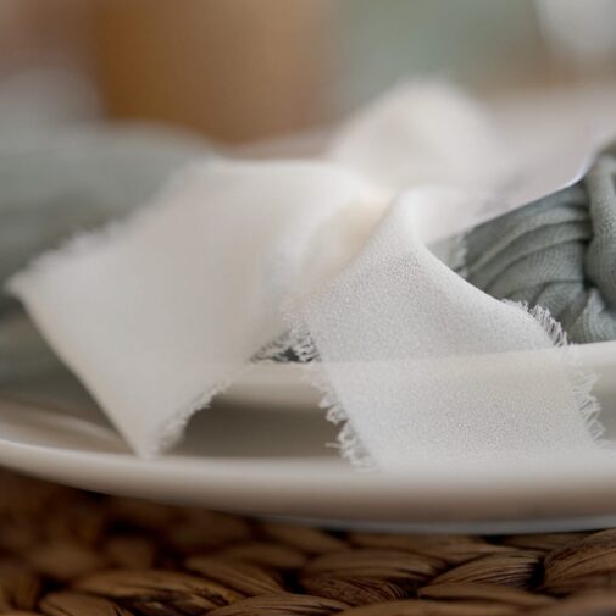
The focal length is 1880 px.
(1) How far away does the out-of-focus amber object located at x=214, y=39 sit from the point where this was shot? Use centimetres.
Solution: 64.5
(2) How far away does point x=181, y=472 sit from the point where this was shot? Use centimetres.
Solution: 25.9
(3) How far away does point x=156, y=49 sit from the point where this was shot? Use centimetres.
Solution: 65.4
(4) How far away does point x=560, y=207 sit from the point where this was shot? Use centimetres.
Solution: 26.6
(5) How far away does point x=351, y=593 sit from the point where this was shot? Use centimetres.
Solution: 26.4
